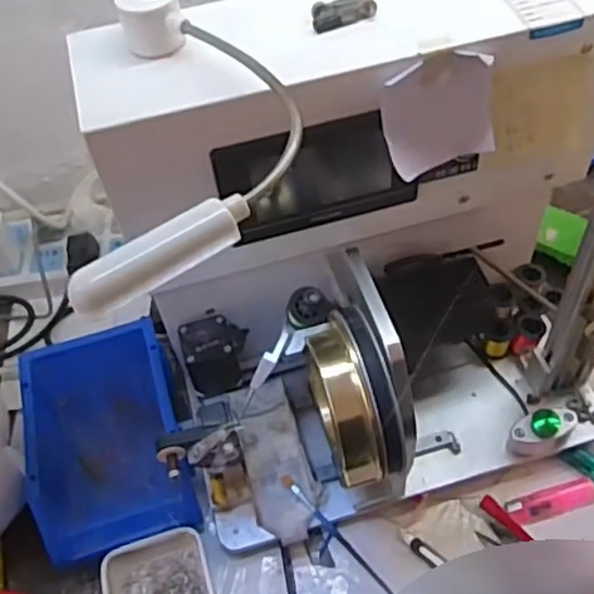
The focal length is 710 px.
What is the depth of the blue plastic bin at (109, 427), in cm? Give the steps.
Edge pixels: (74, 339), (123, 545)
True span ≈ 18.4 cm
Apparent span = √((123 − 74)² + (545 − 339)²) = 212 px
Depth = focal length × true span / apparent span = 710 × 18.4 / 212 = 61.6 cm
